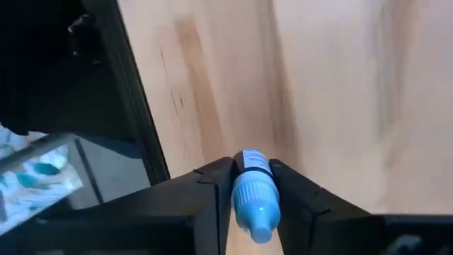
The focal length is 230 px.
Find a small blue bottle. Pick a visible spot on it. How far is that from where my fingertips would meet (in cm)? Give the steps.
Where the fingertips would meet: at (253, 167), depth ≈ 10.9 cm
Small blue bottle: at (255, 192), depth ≈ 7.6 cm
Ahead = object depth - fingertip depth = 7.6 - 10.9 = -3.3 cm
Right of the fingertips ≈ -0.2 cm
Down from the fingertips ≈ 0.3 cm
Total distance = √(ahead² + right² + down²) = √((-3.3)² + (-0.2)² + 0.3²) = 3.3 cm
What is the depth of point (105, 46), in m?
0.15
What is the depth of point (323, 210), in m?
0.06
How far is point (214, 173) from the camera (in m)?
0.08
